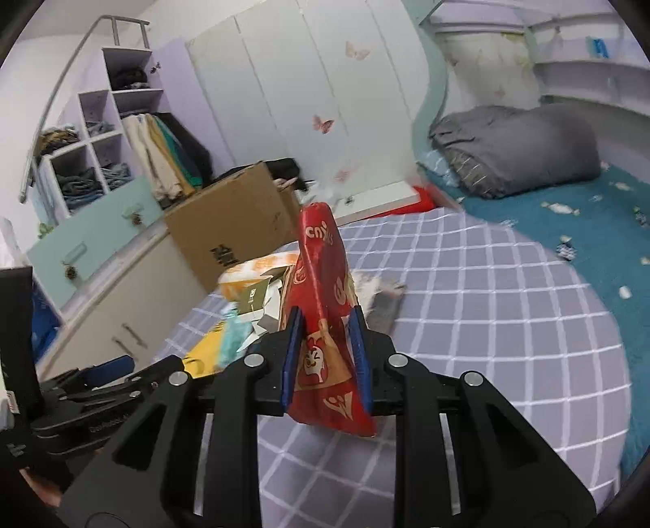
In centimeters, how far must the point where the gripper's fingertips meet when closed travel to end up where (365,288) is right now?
13.3

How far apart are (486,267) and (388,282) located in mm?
113

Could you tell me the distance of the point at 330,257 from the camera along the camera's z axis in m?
0.13

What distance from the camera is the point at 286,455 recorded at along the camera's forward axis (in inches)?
5.53

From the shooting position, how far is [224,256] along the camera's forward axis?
100.7 cm

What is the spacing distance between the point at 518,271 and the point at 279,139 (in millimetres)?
1484

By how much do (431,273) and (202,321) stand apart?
328mm

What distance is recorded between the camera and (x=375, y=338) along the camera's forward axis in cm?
9.3

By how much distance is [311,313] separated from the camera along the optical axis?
114mm

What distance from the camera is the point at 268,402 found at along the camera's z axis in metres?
0.06

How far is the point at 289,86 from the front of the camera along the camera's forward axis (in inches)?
49.02

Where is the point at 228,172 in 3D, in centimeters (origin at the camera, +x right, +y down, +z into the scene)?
(-59.0, -47.6, 139.1)

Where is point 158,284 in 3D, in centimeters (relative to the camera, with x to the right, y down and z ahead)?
(-69.2, 14.0, 85.9)

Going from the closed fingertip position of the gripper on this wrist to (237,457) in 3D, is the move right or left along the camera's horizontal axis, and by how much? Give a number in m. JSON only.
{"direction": "left", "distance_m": 0.021}

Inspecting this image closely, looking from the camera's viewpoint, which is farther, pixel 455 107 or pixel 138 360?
pixel 455 107

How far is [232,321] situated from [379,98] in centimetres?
145.9

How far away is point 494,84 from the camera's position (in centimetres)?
106.9

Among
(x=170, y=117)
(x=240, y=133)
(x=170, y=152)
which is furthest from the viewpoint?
(x=240, y=133)

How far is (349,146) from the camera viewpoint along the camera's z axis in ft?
4.67

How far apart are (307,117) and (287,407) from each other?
60.36 inches

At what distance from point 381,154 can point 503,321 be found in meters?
1.43

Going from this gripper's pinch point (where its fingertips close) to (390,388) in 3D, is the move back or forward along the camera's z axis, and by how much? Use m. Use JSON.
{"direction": "back", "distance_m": 0.062}

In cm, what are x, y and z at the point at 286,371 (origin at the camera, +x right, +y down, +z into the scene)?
(-1.3, 4.0, 7.6)

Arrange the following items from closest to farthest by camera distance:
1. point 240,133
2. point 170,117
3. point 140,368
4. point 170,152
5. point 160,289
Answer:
point 140,368, point 160,289, point 170,152, point 170,117, point 240,133

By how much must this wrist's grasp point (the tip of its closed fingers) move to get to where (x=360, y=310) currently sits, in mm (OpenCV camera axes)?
(15, -9, -17)

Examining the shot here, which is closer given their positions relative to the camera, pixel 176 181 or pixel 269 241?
pixel 269 241

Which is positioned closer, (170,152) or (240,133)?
(170,152)
